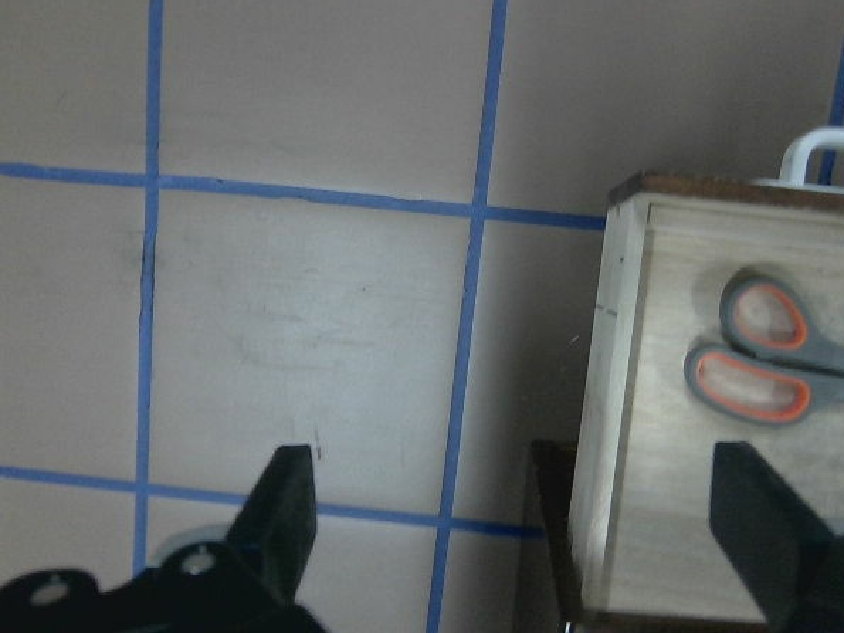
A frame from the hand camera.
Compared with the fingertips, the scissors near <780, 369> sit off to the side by 15 cm right.
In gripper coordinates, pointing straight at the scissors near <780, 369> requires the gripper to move down.
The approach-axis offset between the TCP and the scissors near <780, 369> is 20 cm.
